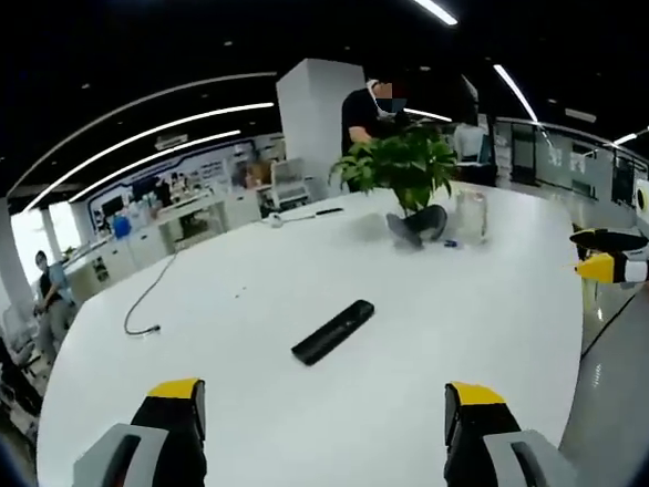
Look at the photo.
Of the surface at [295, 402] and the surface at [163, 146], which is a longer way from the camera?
the surface at [163, 146]
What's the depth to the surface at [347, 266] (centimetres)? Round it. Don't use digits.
fifty-three centimetres
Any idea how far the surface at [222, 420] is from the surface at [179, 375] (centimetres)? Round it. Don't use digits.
thirteen centimetres
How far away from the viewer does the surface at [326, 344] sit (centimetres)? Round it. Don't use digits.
thirty-one centimetres
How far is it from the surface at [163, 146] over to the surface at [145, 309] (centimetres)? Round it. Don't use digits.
four hundred forty-six centimetres
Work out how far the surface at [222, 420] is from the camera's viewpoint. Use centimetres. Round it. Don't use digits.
twenty-one centimetres
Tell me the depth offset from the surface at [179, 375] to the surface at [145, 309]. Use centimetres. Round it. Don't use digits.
twenty centimetres
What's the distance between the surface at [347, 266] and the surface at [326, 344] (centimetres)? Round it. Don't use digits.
twenty-four centimetres
